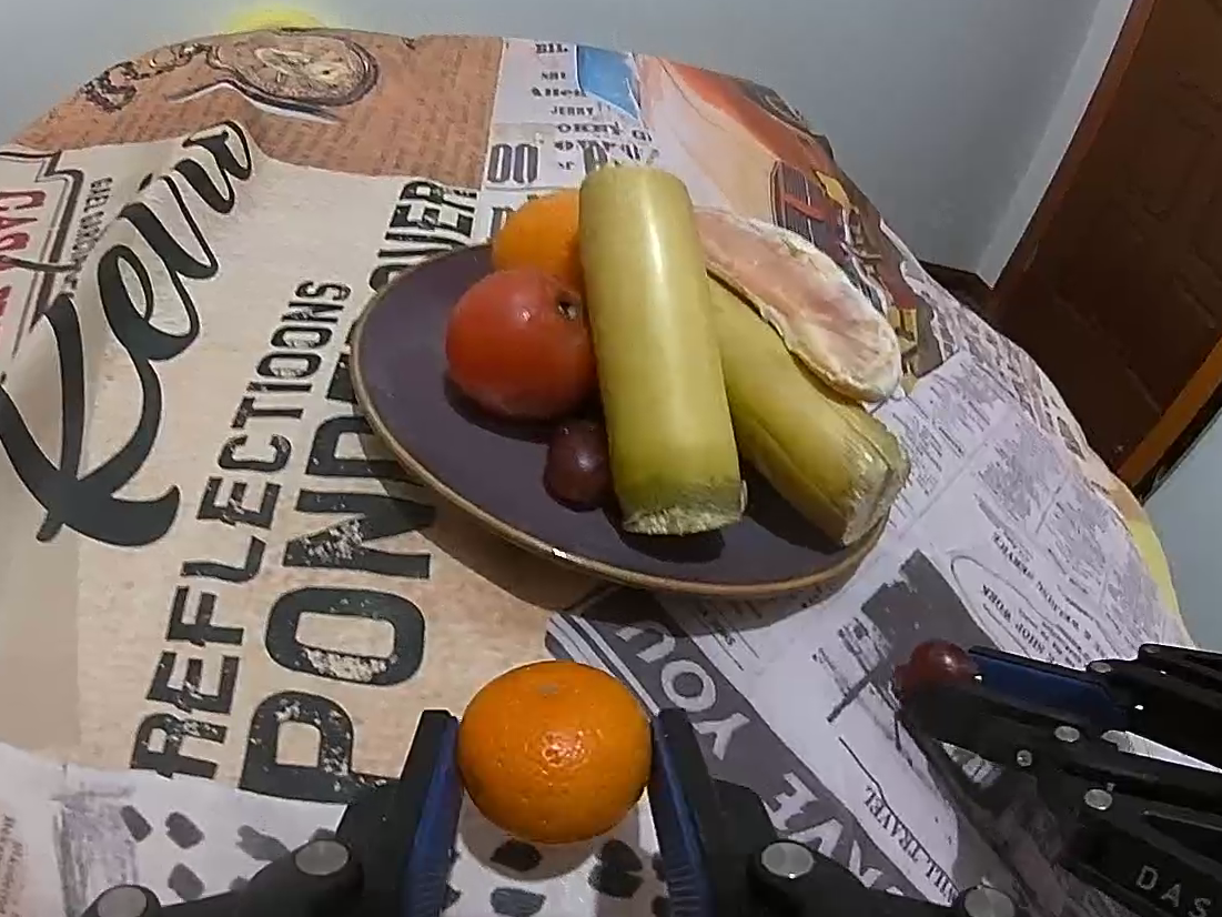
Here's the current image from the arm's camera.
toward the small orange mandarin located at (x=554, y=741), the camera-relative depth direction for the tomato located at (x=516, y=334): closer
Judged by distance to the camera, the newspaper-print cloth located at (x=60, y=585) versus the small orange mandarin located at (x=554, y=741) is farther.
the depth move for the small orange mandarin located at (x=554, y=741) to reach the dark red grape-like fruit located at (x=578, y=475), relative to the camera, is farther
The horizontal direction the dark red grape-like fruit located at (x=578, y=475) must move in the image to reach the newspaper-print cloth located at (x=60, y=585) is left.
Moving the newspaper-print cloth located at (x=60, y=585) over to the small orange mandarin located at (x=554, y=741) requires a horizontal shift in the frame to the right.
